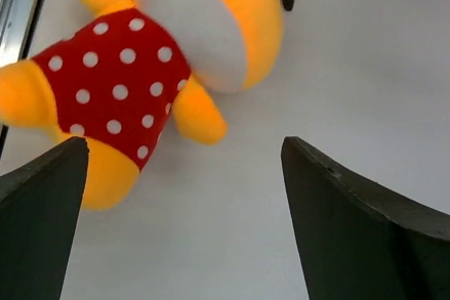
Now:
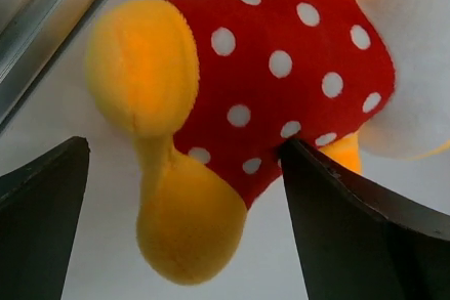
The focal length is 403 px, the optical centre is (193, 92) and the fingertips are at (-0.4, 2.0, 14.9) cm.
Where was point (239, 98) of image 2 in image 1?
[78, 87]
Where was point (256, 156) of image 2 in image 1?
[111, 118]
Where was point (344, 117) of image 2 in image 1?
[152, 69]
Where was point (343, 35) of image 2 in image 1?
[124, 28]
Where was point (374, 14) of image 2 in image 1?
[145, 7]
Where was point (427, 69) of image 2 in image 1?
[182, 19]
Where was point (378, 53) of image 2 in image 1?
[151, 26]
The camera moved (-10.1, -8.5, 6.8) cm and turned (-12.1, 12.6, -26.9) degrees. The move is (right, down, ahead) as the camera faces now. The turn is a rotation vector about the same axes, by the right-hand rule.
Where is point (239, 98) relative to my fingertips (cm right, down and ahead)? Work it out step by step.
In image 1: (78, 87)
Lens distortion: small
Corrected for the turn = (78, 87) rotated by (12.1, -12.6, 26.9) degrees = (9, -83)
Disparity in x = 9 − 239 = -230 px
Pixels from centre = 9 − 193 = -184 px
Depth = (focal length × move right − pixels from centre × move ahead) / disparity = (403 × (-10.1) − (-184) × 6.8) / (-230) = (-4070.3 − (-1251.2)) / (-230) = -2819.1 / (-230) = 12.3 cm
Right of the camera = (x − centre x) × depth / focal length = (239 − 193) × 12.3 / 403 = 1.4 cm
Down from the camera = (y − centre y) × depth / focal length = (98 − 92) × 12.3 / 403 = 0.2 cm
Offset = (right, down, depth) − fingertips = (1.4, 0.2, 12.3) − (-0.4, 2.0, 14.9) = (1.8, -1.8, -2.6) cm
Is that point where the fingertips would close? no
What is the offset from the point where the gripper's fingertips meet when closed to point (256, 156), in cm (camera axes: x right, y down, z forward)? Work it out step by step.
In image 1: (111, 118)
Lens distortion: small
Corrected for the turn = (111, 118) rotated by (12.1, -12.6, 26.9) degrees = (31, -32)
Disparity in x = 31 − 256 = -225 px
Pixels from centre = 31 − 193 = -162 px
Depth = (focal length × move right − pixels from centre × move ahead) / disparity = (403 × (-10.1) − (-162) × 6.8) / (-225) = (-4070.3 − (-1101.6)) / (-225) = -2968.7 / (-225) = 13.2 cm
Right of the camera = (x − centre x) × depth / focal length = (256 − 193) × 13.2 / 403 = 2.1 cm
Down from the camera = (y − centre y) × depth / focal length = (156 − 92) × 13.2 / 403 = 2.1 cm
Offset = (right, down, depth) − fingertips = (2.1, 2.1, 13.2) − (-0.4, 2.0, 14.9) = (2.5, 0.1, -1.7) cm
Is that point where the fingertips would close? maybe
